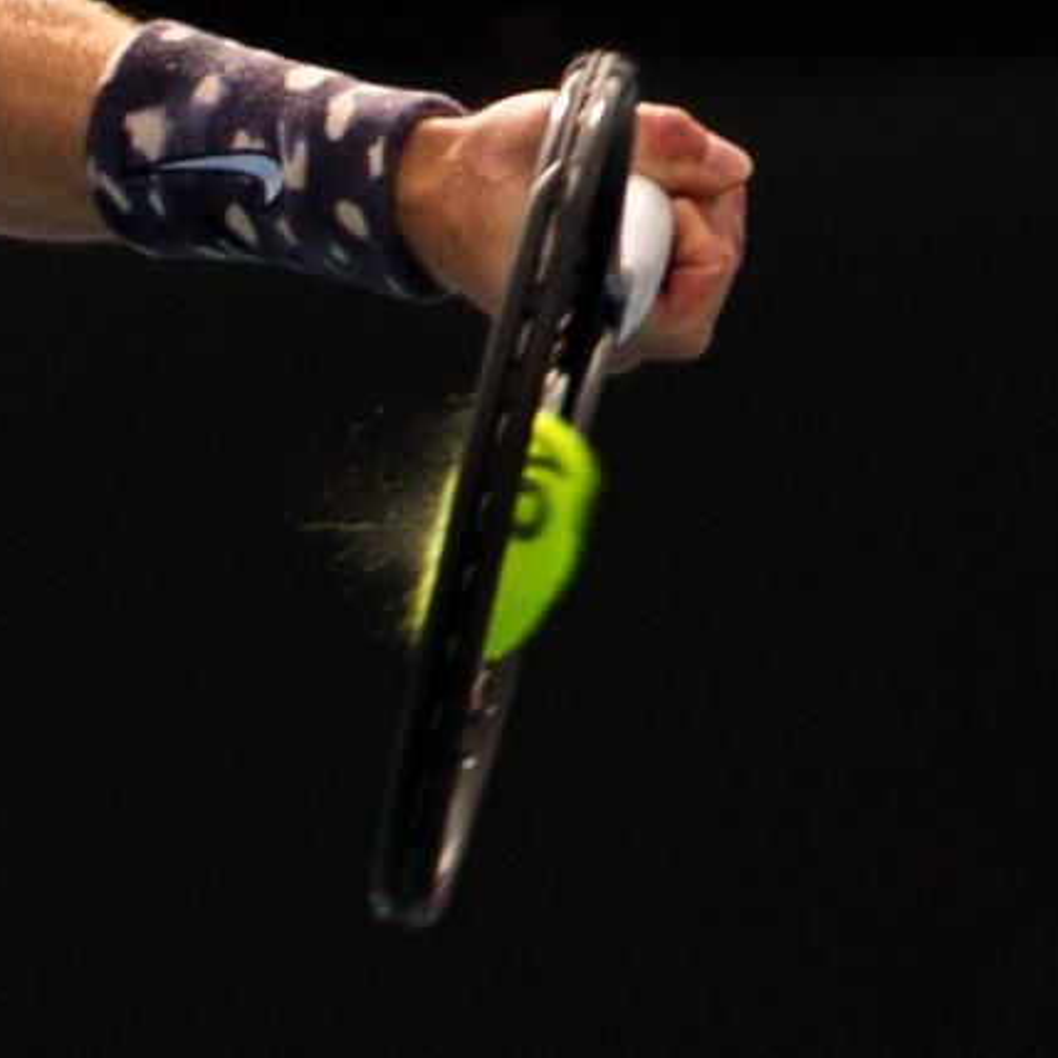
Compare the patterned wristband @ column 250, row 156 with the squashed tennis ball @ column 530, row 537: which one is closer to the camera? The squashed tennis ball
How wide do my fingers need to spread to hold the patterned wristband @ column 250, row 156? ~6.6 centimeters
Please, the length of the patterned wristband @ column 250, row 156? ~12.6 centimeters
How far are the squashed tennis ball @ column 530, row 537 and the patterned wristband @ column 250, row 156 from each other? ~32.5 centimeters
